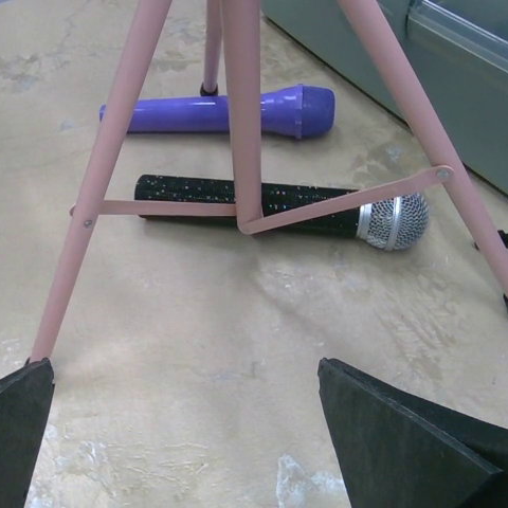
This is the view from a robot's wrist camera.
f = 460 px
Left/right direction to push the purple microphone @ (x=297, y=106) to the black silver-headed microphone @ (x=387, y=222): right.
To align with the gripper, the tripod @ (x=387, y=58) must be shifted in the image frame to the left.
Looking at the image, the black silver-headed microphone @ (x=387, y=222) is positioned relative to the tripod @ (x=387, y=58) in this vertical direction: down.
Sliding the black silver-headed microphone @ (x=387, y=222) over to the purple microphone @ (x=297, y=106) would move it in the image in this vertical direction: up.
